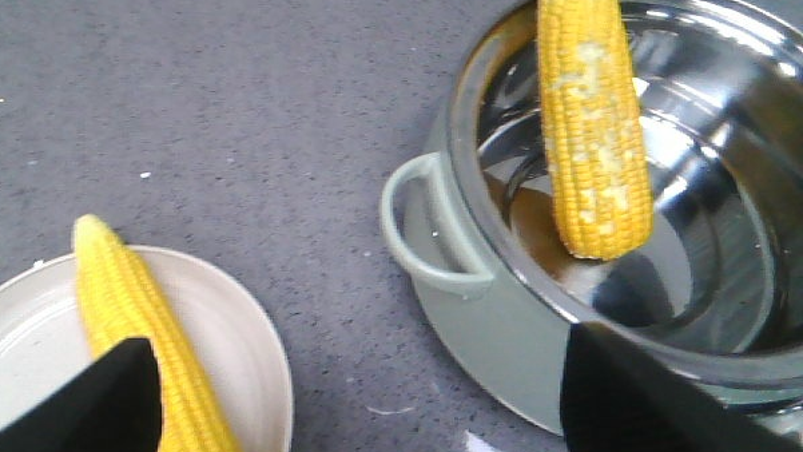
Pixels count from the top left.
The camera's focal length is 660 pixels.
<question>When laying out callouts, which side of the cob, right or left, is nearer the gripper?</question>
<answer>Left</answer>
<question>Which side edge, right or left, would the white plate at column 18, row 345 leave the frame through if it took the shortest horizontal path out?</question>
<answer>Left</answer>
<question>To protect a centred gripper from the white plate at column 18, row 345, on which side should a bumper pad go, right or left?</question>
<answer>Left</answer>
